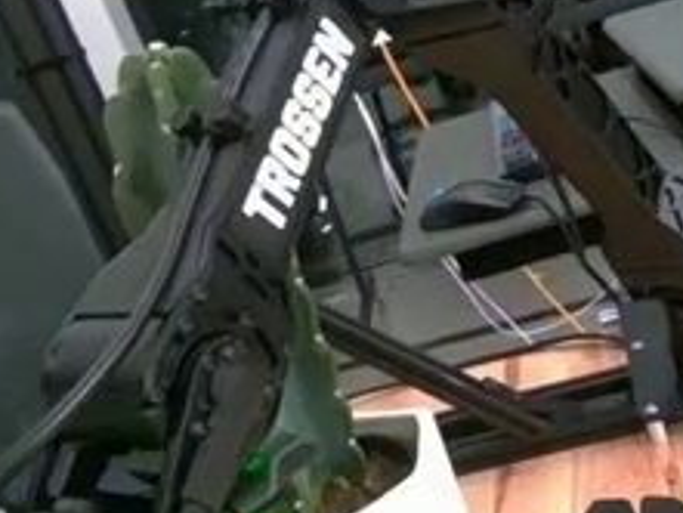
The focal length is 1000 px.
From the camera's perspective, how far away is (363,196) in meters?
3.56

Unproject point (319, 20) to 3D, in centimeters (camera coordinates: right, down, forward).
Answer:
(-0.6, -8.9, 40.1)

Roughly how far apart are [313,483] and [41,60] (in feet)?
1.12

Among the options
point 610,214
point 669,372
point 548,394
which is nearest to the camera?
point 610,214

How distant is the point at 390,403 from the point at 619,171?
31.2 cm

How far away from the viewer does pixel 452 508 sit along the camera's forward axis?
50.7cm

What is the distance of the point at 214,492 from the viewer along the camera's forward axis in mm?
314

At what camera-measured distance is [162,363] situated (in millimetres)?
324

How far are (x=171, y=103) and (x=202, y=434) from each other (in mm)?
174

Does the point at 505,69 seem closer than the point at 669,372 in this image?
Yes

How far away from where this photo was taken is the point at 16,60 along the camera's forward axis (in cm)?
69.0

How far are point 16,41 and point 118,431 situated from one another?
428 mm

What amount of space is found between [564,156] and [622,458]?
0.25 m

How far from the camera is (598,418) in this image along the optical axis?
723 mm

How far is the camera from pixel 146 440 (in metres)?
0.32

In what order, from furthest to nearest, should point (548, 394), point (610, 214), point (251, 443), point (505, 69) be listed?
point (548, 394) > point (610, 214) > point (505, 69) > point (251, 443)

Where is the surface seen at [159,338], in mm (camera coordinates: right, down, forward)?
(-55, 26, 328)

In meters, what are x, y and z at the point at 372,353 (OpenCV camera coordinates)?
(0.024, 0.072, 0.741)

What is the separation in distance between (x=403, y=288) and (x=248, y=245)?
3.25 metres

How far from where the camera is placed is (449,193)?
1.13 metres

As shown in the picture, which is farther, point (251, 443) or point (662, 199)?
point (662, 199)

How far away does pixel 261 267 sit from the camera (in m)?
0.35

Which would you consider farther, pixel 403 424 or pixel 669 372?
pixel 669 372
